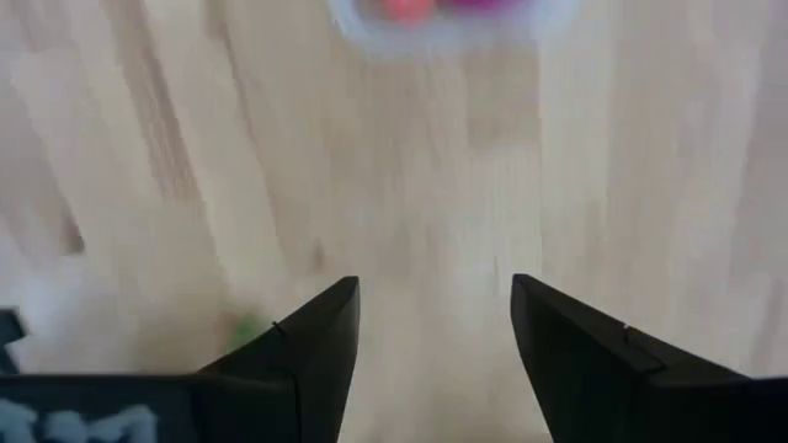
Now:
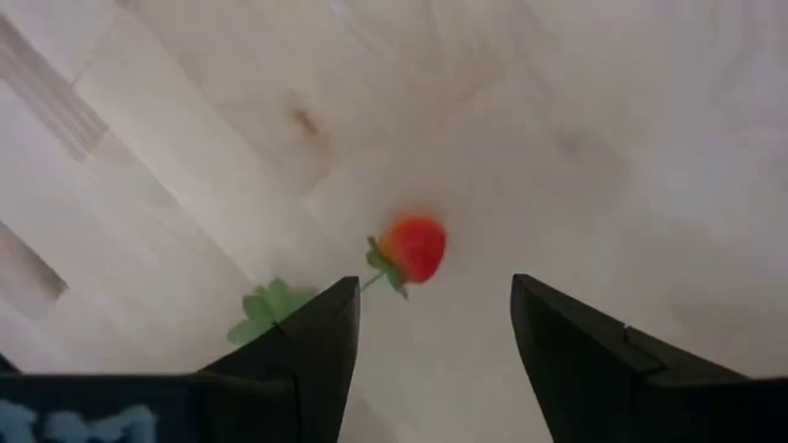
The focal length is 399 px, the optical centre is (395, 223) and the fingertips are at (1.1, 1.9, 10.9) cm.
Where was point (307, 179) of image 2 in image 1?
[303, 273]
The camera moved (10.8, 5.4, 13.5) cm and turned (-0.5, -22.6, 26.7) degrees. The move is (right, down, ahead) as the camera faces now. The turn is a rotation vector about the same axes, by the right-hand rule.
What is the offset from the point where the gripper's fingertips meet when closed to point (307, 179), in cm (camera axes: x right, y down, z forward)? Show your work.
Same point in image 1: (303, 273)
Lens distortion: small
Without the rotation = (303, 273) rotated by (0.5, 22.6, -26.7) degrees = (489, 269)
Parallax in x = 489 - 307 = 182 px
Pixels from centre = 489 - 395 = 94 px
Depth = (focal length · move right - pixels from centre · move ahead) / parallax = (399 · 10.8 - 94 · 13.5) / 182 = (4309.2 - 1269) / 182 = 3040.2 / 182 = 16.7 cm
Right of the camera = (x - centre x) · depth / focal length = (307 - 395) · 16.7 / 399 = -3.7 cm
Down from the camera = (y - centre y) · depth / focal length = (179 - 223) · 16.7 / 399 = -1.8 cm
From the fingertips = (right, down, depth) - fingertips = (-3.7, -1.8, 16.7) - (1.1, 1.9, 10.9) = (-4.8, -3.7, 5.8) cm
Would the fingertips close on that exact spot? no
